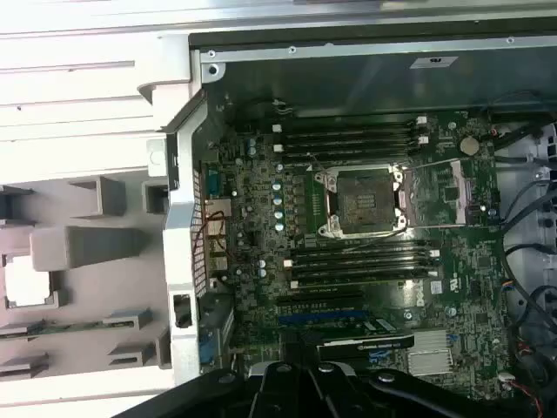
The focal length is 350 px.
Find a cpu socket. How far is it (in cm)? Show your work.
Pixel: (362, 196)
Opposite edges: (325, 204), (400, 199)
Apparent size = √((400 - 325)² + (204 - 199)²) = 75 px
True size ≈ 7.8 cm
Distance = focal length × true size / apparent size = 350 × 7.8 / 75 = 36.4 cm
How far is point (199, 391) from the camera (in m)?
0.102
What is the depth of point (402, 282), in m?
0.360
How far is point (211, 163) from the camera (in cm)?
34.6
